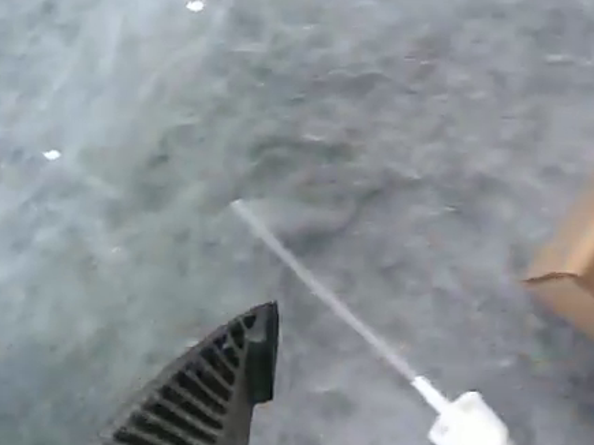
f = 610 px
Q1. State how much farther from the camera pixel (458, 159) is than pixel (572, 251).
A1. 6.2 centimetres more distance.

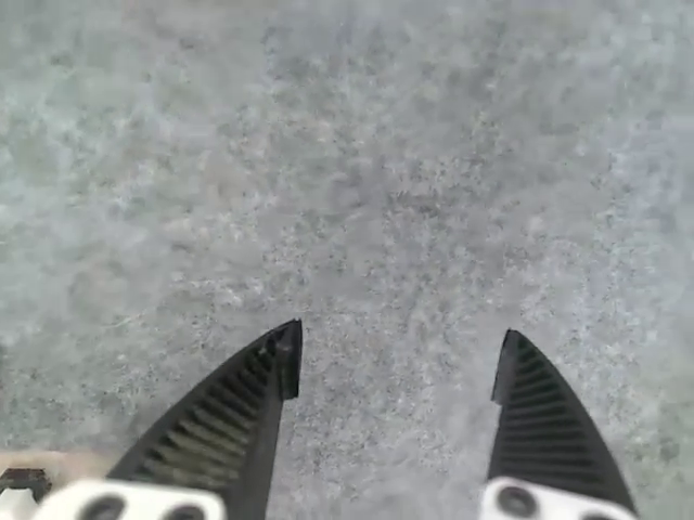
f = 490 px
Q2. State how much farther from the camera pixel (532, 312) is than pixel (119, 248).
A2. 4.3 centimetres more distance.

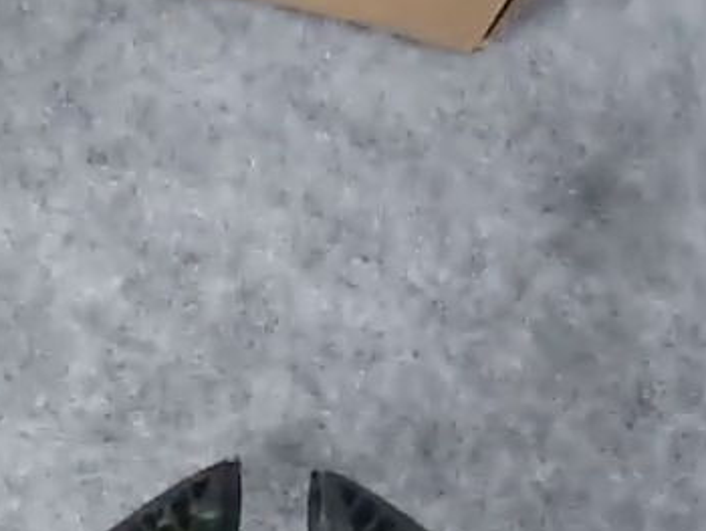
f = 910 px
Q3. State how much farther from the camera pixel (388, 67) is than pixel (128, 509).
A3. 3.0 centimetres more distance.

